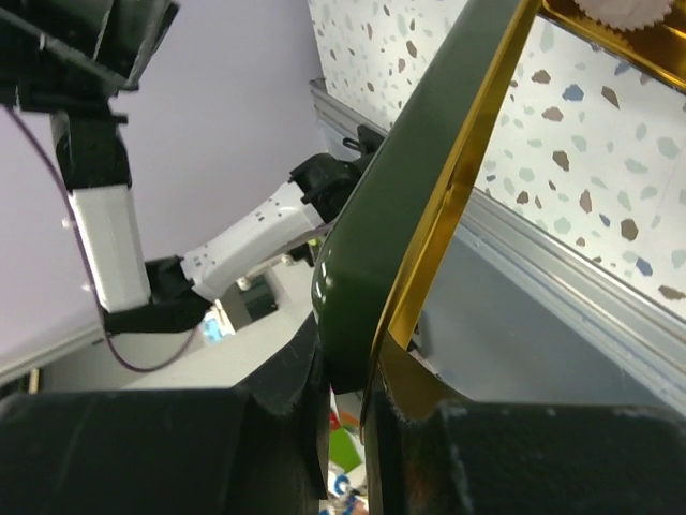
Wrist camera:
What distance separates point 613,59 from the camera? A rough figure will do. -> 28cm
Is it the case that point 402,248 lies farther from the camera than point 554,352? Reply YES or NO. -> NO
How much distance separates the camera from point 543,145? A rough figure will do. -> 36cm
